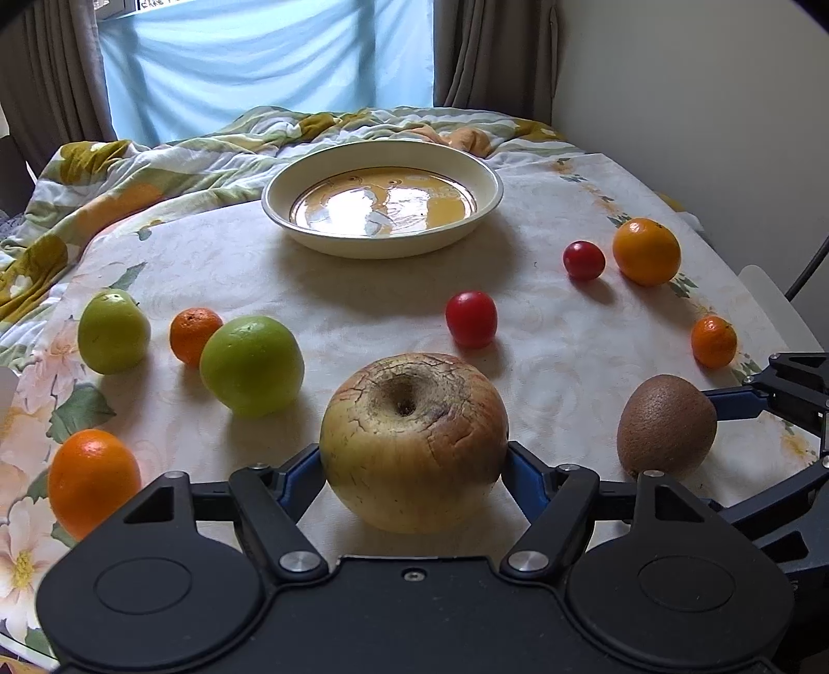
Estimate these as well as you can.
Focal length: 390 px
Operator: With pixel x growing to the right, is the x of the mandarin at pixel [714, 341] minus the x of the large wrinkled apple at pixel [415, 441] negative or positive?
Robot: positive
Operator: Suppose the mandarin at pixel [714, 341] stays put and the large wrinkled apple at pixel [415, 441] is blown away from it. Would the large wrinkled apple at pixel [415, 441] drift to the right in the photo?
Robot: no
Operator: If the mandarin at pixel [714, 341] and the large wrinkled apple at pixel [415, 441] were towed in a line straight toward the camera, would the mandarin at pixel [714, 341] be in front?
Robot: no
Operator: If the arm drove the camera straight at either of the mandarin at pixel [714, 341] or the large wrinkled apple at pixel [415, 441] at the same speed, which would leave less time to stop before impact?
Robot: the large wrinkled apple
